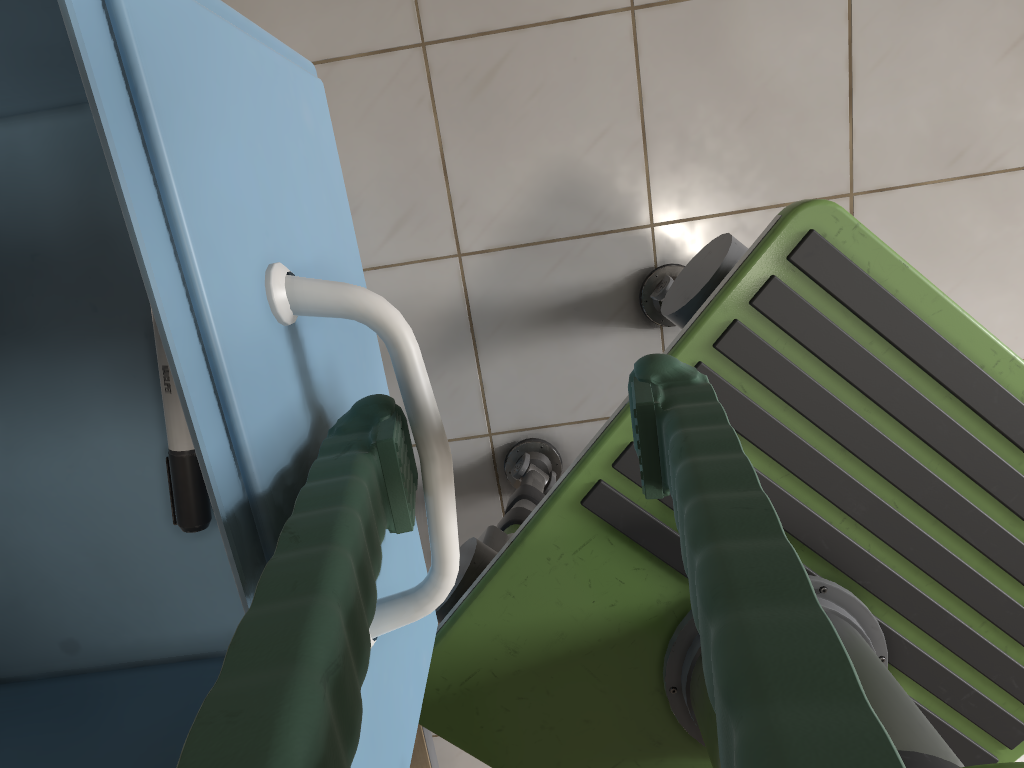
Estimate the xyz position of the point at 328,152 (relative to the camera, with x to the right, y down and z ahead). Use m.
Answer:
(-0.084, -0.106, 0.292)

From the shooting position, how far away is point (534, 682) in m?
0.588

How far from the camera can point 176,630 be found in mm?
395

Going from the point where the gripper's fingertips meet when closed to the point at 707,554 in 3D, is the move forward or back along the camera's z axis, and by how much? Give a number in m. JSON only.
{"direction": "back", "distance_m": 0.118}

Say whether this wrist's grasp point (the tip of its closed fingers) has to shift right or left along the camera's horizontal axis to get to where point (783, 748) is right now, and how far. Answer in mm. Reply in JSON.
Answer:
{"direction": "right", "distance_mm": 28}

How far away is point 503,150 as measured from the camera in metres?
0.950

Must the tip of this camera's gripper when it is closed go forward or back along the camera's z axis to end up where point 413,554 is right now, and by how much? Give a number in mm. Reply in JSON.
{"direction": "forward", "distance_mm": 110}

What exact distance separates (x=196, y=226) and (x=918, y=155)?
42.44 inches

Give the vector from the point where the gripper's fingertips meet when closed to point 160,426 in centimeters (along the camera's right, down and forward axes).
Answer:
(-20.1, 0.7, 12.6)

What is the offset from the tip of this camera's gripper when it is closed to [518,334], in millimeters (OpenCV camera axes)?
(7, -97, 791)

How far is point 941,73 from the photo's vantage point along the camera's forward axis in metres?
0.914

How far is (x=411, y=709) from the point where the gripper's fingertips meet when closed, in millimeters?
157

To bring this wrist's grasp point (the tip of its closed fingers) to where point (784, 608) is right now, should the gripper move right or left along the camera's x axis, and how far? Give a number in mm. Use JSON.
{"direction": "right", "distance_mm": 38}

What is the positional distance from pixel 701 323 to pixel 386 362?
0.647m

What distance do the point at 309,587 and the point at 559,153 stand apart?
3.006 feet

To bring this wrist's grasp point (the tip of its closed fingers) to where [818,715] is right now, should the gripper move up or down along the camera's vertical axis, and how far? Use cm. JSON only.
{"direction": "down", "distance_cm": 2.3}

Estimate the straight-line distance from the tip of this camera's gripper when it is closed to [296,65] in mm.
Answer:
179

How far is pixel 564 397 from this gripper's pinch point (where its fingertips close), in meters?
0.823

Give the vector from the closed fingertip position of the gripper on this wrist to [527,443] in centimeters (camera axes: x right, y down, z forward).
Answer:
(2.2, 8.1, 81.9)

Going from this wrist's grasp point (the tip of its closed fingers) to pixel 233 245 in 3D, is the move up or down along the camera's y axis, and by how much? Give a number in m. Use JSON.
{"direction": "up", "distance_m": 0.057}
